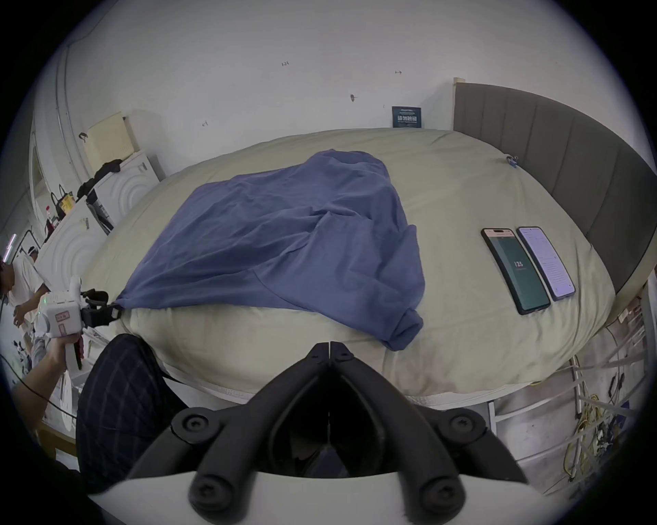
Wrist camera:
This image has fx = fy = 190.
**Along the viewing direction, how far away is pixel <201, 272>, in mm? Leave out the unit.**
290

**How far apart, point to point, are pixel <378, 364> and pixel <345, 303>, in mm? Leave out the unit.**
82

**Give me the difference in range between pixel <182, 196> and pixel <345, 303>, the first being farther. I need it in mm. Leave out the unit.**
387

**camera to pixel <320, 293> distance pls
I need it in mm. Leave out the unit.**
243

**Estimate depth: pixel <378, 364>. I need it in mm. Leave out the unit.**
183

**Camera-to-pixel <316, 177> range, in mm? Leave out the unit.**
441

